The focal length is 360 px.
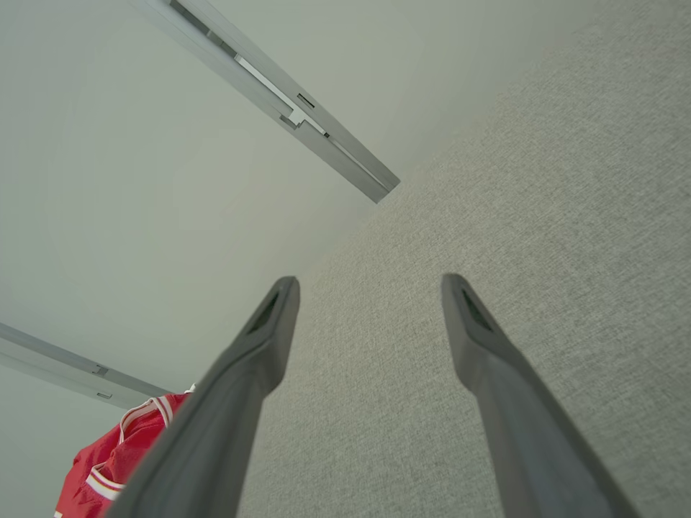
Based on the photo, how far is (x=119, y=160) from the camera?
71.3 centimetres

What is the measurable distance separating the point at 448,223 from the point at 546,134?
0.313 feet

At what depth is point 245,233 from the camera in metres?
0.813

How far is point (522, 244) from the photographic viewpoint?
21.7 centimetres

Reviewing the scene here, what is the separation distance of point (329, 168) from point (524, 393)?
2.248 feet

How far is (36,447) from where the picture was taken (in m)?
0.836

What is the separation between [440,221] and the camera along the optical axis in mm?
296

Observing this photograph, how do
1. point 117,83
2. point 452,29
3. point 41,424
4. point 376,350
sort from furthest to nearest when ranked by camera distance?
point 41,424 → point 117,83 → point 452,29 → point 376,350

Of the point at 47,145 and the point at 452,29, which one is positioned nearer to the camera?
the point at 452,29

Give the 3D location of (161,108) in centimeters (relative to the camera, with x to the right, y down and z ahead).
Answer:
(-33.7, -27.6, 65.4)

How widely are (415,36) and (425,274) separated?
0.489 metres

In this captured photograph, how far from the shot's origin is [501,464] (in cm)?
6.7

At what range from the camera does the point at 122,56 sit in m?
0.603

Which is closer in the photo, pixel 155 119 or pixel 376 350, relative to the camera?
pixel 376 350

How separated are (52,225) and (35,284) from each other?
0.714ft

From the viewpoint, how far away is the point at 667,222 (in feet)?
0.516

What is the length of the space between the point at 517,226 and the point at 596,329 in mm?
87

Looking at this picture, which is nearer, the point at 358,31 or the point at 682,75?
the point at 682,75

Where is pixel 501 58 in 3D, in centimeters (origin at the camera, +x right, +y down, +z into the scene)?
(26.6, -34.2, 59.0)

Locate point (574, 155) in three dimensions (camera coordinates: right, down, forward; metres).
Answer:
(0.149, -0.067, 0.224)

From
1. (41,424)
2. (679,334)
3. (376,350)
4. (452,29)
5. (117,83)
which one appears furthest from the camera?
(41,424)

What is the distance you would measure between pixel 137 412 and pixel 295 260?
0.443 meters

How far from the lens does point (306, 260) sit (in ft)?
2.794
